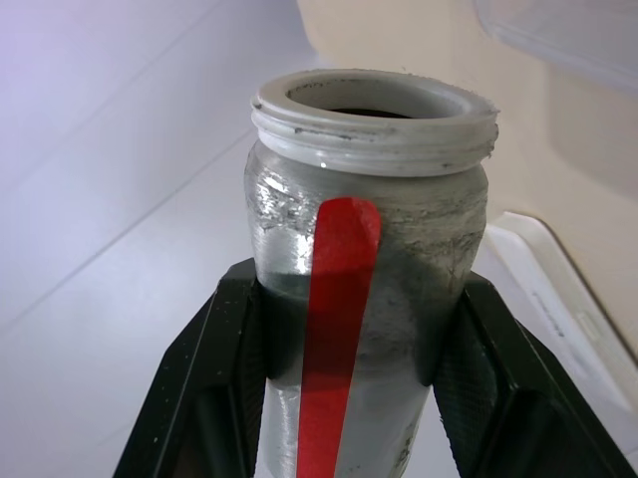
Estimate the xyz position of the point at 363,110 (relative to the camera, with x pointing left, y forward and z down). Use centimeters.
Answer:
(-0.9, 7.9, -2.7)

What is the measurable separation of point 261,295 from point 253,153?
0.027 m

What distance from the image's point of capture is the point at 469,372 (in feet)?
0.226

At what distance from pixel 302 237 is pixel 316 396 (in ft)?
0.115

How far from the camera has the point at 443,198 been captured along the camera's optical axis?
2.42 inches

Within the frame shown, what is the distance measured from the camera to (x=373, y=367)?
73 millimetres

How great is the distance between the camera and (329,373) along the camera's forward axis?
7.3cm

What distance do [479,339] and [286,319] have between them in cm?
3.4

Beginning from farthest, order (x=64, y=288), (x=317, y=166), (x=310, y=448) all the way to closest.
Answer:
(x=64, y=288)
(x=310, y=448)
(x=317, y=166)

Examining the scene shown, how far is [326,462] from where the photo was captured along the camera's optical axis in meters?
0.088

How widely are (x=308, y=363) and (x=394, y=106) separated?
0.175ft

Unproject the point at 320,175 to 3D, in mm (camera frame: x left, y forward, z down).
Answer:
(0, 60, -10)

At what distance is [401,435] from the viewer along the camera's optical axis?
0.302 ft

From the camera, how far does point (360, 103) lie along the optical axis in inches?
3.07

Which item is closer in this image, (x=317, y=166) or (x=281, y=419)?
(x=317, y=166)

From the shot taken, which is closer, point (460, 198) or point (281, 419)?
point (460, 198)

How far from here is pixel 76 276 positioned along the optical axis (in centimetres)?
78.7

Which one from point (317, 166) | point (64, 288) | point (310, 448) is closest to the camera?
point (317, 166)

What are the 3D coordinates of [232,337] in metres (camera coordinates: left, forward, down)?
(0.014, 0.065, 0.016)

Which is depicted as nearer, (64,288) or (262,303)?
(262,303)

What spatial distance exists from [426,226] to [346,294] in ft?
0.056

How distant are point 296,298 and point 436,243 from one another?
0.025 meters

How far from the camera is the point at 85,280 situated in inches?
30.91
